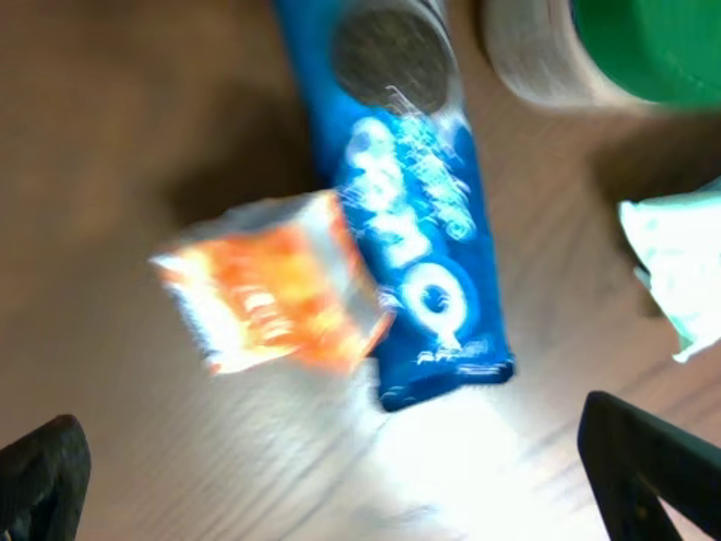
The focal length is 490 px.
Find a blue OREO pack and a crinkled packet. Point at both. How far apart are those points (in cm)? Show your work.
Blue OREO pack: pixel (370, 47), depth ≈ 16.8 cm
Crinkled packet: pixel (262, 272), depth ≈ 17.2 cm
Offset across the image ≈ 8.6 cm
Depth offset = 17.2 - 16.8 = 0.4 cm
Straight-line distance = √(offset across the image² + depth offset²) = √(8.6² + 0.4²) = 8.6 cm
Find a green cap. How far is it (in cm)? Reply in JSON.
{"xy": [693, 53], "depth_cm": 12.2}
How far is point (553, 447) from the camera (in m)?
0.252
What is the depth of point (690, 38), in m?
0.121
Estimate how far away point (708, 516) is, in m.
0.063
